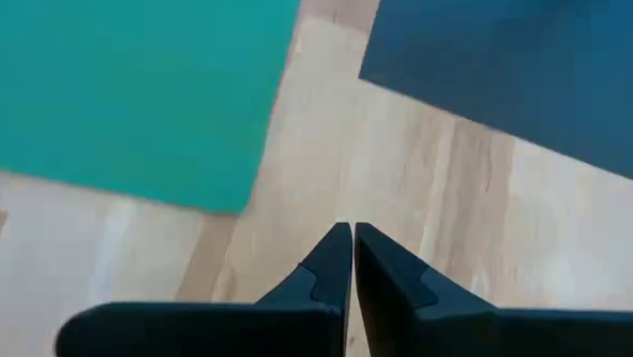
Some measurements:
The estimated depth of the spot at (320, 9) from the camera is 18.6 cm.
Going straight from the spot at (320, 9) to the spot at (411, 72) covers 6.0 cm.
In this image, the depth of the spot at (27, 326) is roughly 13.3 cm.
